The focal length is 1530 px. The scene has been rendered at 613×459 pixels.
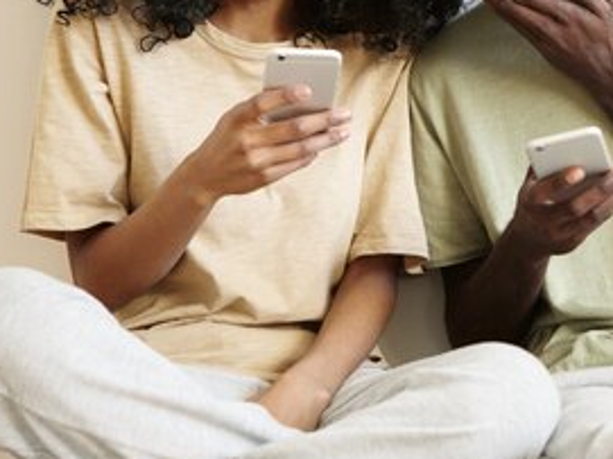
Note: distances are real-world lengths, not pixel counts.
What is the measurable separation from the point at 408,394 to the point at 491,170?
0.44 metres

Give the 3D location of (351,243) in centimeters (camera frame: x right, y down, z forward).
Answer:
(6, 2, 192)

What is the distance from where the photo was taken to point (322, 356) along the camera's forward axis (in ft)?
5.91

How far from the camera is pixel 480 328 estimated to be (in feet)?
6.21

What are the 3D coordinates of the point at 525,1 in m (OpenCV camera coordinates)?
(0.26, -0.27, 1.79)

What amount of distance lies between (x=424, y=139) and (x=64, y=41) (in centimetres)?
47

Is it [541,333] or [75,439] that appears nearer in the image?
[75,439]

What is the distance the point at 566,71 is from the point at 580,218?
245 mm

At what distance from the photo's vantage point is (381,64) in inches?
77.8

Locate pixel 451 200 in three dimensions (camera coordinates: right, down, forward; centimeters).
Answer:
(19, -4, 195)

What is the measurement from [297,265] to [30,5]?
0.53 meters

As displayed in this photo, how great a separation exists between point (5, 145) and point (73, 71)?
0.24m

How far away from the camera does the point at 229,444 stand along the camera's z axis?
1.58m

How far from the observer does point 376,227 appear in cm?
189

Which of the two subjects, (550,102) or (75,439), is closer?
(75,439)

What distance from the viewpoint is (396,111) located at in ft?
6.39

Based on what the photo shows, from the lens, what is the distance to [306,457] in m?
1.52

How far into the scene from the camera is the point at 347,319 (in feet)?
6.07

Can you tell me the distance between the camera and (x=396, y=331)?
2.07 meters

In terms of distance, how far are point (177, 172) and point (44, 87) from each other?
0.28 meters
